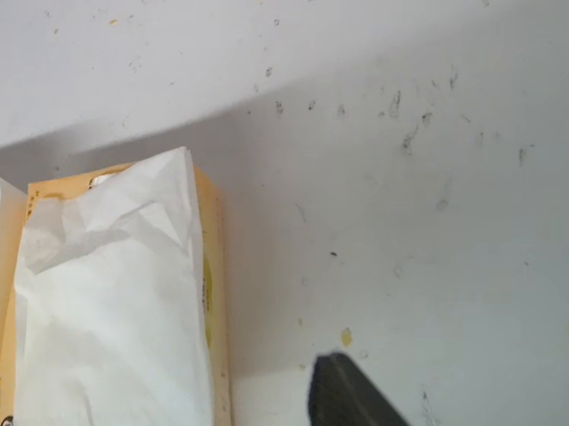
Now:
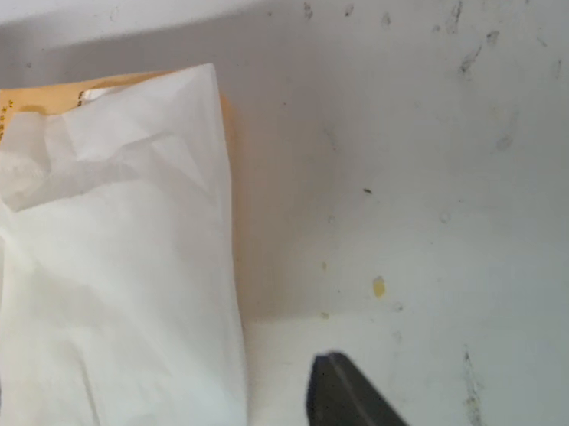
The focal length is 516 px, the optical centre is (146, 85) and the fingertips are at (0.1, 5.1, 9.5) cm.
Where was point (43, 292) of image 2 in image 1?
[56, 340]
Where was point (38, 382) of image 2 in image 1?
[51, 417]
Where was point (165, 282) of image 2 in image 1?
[149, 320]
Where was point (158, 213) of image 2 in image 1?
[143, 264]
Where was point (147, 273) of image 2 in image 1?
[135, 315]
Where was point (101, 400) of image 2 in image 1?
out of view
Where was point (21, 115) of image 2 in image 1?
[44, 200]
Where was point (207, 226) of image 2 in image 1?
[181, 271]
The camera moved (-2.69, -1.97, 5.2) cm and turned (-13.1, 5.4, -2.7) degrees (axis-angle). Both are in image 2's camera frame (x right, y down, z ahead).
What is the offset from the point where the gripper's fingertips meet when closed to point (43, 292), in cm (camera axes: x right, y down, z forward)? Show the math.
In image 1: (56, 340)
Lens distortion: small
Without the rotation = (56, 340) rotated by (13.1, -5.4, 2.7) degrees = (5, 204)
Disparity in y = 204 - 292 = -88 px
Pixels from centre = 204 - 85 = 119 px
Depth = (focal length × move down - pixels from centre × move ahead) / disparity = (516 × (-1.97) - 119 × 5.2) / (-88) = (-1016.52 - 618.8) / (-88) = -1635.32 / (-88) = 18.6 cm
Right of the camera ≈ -3.7 cm
Down from the camera ≈ 7.0 cm
From the fingertips = (right, down, depth) - fingertips = (-3.7, 7.0, 18.6) - (0.1, 5.1, 9.5) = (-3.8, 1.9, 9.1) cm
Between the fingers? no
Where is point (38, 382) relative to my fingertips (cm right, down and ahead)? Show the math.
In image 1: (51, 417)
Lens distortion: small
Without the rotation = (51, 417) rotated by (13.1, -5.4, 2.7) degrees = (1, 269)
Disparity in y = 269 - 382 = -113 px
Pixels from centre = 269 - 85 = 184 px
Depth = (focal length × move down - pixels from centre × move ahead) / disparity = (516 × (-1.97) - 184 × 5.2) / (-113) = (-1016.52 - 956.8) / (-113) = -1973.32 / (-113) = 17.5 cm
Right of the camera ≈ -3.7 cm
Down from the camera ≈ 9.4 cm
From the fingertips = (right, down, depth) - fingertips = (-3.7, 9.4, 17.5) - (0.1, 5.1, 9.5) = (-3.8, 4.3, 8.0) cm
Between the fingers? no
